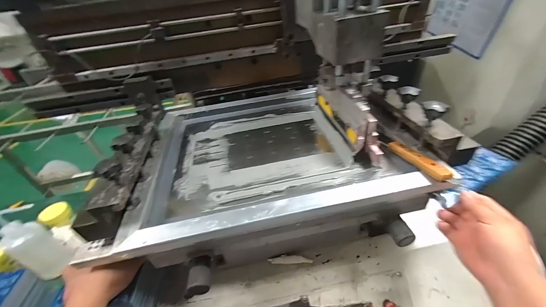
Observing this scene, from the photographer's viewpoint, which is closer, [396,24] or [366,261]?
[366,261]

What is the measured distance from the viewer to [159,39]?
21.84 inches

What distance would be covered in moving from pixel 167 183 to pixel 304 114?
34.9 cm

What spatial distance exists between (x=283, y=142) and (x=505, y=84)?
78.7 cm

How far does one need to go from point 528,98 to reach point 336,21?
772mm

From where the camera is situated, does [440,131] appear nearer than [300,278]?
Yes

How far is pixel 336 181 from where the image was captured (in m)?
0.406

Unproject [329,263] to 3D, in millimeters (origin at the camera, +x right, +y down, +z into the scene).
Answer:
(122, 240, 502)

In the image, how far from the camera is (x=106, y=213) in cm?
32.5

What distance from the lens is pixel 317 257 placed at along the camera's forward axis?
50.9 centimetres

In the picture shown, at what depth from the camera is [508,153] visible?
0.728 metres

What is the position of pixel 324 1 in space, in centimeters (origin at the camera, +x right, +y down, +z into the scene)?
(8.4, -25.0, 38.2)

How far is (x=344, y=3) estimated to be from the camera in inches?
13.05

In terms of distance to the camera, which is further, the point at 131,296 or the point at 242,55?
the point at 242,55

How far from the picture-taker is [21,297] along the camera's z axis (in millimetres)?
424

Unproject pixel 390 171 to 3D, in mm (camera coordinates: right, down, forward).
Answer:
(213, 33, 422)

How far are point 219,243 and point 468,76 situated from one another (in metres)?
1.042

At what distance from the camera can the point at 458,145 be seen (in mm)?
376

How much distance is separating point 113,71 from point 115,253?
0.449 meters

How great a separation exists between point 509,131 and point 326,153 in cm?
72.5

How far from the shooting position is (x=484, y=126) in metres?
0.838

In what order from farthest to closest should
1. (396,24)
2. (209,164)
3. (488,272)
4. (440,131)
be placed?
(396,24) → (209,164) → (440,131) → (488,272)

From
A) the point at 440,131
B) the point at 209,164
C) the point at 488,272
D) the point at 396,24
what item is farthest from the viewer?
the point at 396,24
